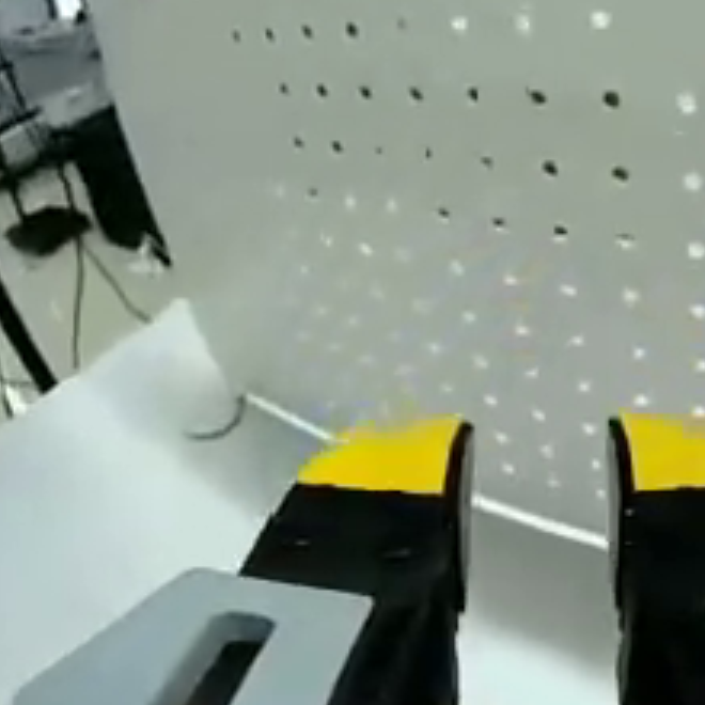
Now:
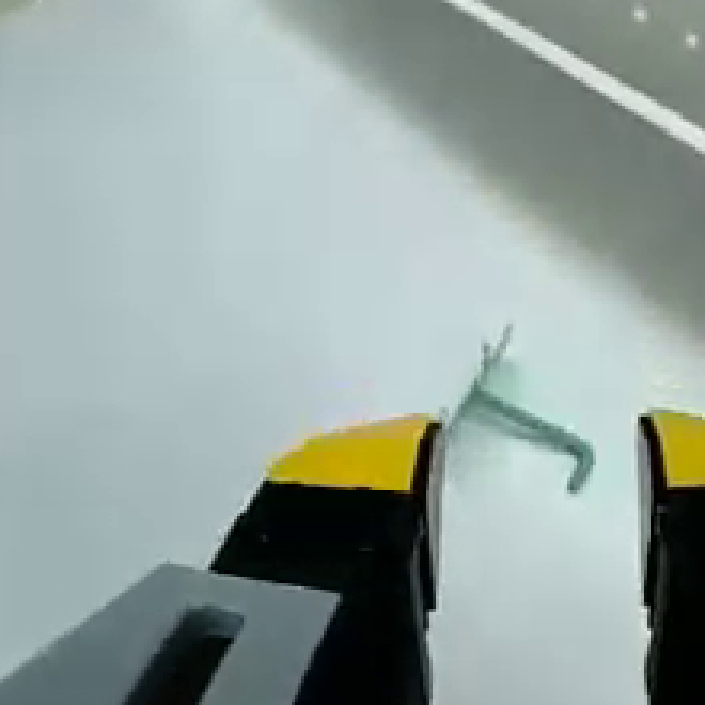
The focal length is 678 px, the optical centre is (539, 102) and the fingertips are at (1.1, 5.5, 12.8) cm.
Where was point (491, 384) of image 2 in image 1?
out of view
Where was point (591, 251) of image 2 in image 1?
[541, 641]
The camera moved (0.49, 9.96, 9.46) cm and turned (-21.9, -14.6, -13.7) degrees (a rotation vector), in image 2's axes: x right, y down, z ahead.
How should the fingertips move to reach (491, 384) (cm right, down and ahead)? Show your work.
Same point in image 1: out of view, so can't triangulate
Estimated depth ≈ 19.6 cm
Right of the camera ≈ -1.5 cm
Down from the camera ≈ 8.7 cm
From the fingertips = (right, down, depth) - fingertips = (-1.5, 8.7, 19.6) - (1.1, 5.5, 12.8) = (-2.6, 3.2, 6.8) cm
If I closed now, would that point be between the fingertips? no
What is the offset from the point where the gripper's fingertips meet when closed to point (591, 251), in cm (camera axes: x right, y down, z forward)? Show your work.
Same point in image 1: (541, 641)
Lens distortion: too large to triangulate
Estimated depth ≈ 23.6 cm
Right of the camera = (x - centre x) * depth / focal length = (591 - 539) * 23.6 / 678 = 1.8 cm
Down from the camera = (y - centre y) * depth / focal length = (251 - 102) * 23.6 / 678 = 5.2 cm
From the fingertips = (right, down, depth) - fingertips = (1.8, 5.2, 23.6) - (1.1, 5.5, 12.8) = (0.7, -0.3, 10.8) cm
If I closed now, would that point be between the fingertips? no
